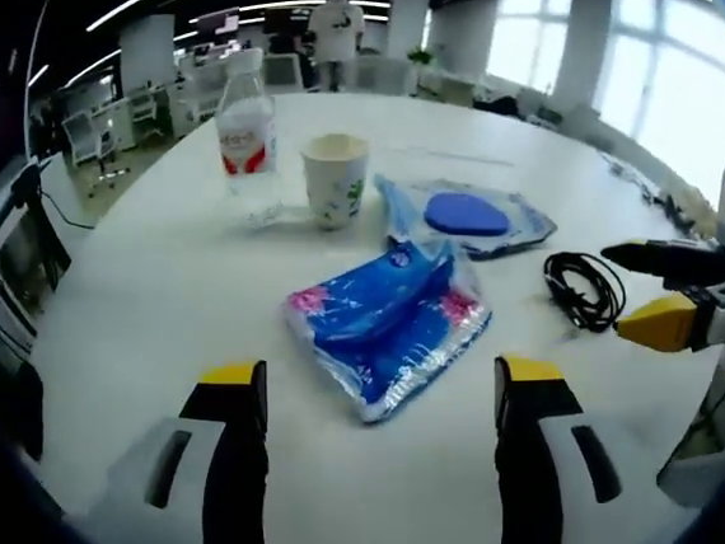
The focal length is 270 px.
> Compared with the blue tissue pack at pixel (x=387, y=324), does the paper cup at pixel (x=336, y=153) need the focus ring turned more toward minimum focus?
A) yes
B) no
B
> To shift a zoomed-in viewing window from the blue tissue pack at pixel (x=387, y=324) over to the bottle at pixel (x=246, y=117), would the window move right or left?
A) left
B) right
A
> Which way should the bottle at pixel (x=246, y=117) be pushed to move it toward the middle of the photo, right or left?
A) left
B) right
B
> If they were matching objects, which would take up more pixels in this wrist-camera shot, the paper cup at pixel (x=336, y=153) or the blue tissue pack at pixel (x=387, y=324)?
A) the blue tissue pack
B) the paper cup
A
